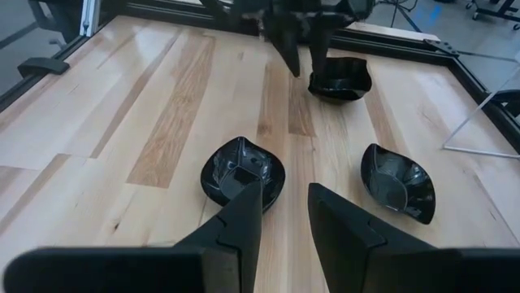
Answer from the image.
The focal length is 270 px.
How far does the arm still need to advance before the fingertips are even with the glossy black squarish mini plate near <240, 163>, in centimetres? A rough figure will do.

18 cm

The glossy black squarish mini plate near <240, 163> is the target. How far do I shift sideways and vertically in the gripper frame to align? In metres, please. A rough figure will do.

0.03 m to the left and 0.07 m down

